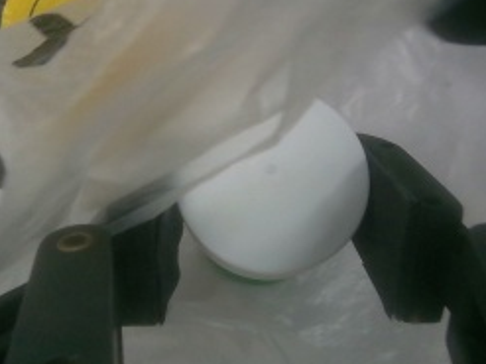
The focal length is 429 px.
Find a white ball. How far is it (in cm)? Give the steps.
Pixel: (278, 205)
Edges: (211, 258), (362, 150)
Apparent span = √((362 - 211)² + (258 - 150)²) = 186 px
Real span ≈ 3.2 cm
Distance from the camera = focal length × real span / apparent span = 429 × 3.2 / 186 = 7.4 cm
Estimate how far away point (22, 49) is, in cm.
14.7
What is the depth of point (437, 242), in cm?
6.9
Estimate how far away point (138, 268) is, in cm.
7.2
